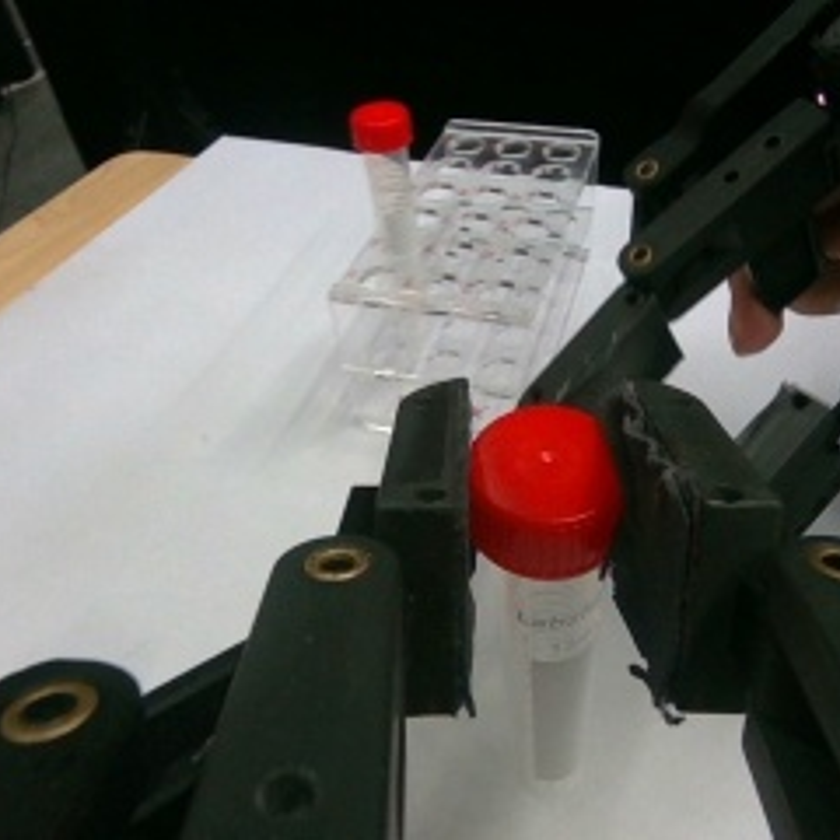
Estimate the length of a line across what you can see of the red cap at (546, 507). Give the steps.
Actual span ≈ 2.0 cm
Opposite edges: (546, 407), (546, 579)
Apparent span = 579 - 407 = 172 px
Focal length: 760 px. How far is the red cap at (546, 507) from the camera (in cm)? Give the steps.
Depth = focal length × actual span / apparent span = 760 × 2.0 / 172 = 8.8 cm
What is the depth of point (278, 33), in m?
1.14
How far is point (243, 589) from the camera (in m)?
0.28
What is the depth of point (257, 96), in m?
1.28
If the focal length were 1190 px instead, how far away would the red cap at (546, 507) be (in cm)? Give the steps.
Depth = focal length × actual span / apparent span = 1190 × 2.0 / 172 = 13.8 cm
